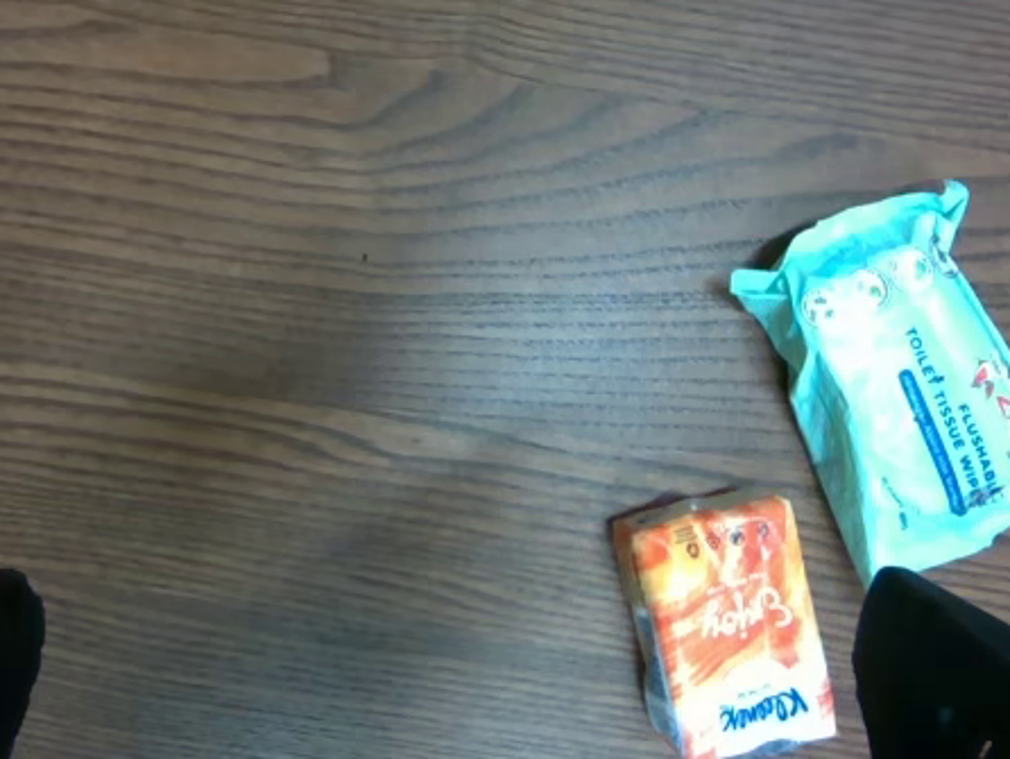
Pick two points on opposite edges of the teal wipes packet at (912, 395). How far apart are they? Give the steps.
Actual size ≈ 11.5 cm
Edges: (838, 213), (975, 549)
Size in the image = sqrt((975 - 838)^2 + (549 - 213)^2) = 363 px
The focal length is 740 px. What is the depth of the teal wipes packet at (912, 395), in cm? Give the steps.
Distance from the camera = focal length * actual size / size in the image = 740 * 11.5 / 363 = 23.4 cm
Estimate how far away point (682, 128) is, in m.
0.255
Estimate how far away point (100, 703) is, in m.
0.248
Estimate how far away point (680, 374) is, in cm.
25.3
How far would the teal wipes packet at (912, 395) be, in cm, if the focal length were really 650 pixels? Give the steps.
Distance from the camera = focal length * actual size / size in the image = 650 * 11.5 / 363 = 20.6 cm
